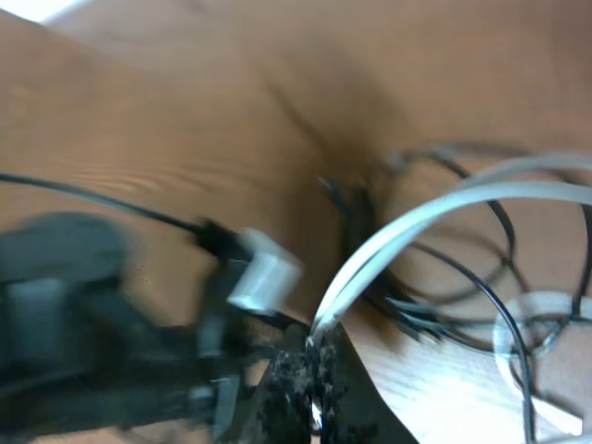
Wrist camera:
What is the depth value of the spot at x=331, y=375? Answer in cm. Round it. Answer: ~7 cm.
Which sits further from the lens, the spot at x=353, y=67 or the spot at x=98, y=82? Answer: The spot at x=98, y=82.
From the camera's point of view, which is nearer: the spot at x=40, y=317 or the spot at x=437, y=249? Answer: The spot at x=40, y=317.
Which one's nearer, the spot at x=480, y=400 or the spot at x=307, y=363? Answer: The spot at x=307, y=363.
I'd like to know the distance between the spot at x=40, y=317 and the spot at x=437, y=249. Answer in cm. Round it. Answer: ~25 cm.
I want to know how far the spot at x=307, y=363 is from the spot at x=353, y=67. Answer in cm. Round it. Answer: ~33 cm.
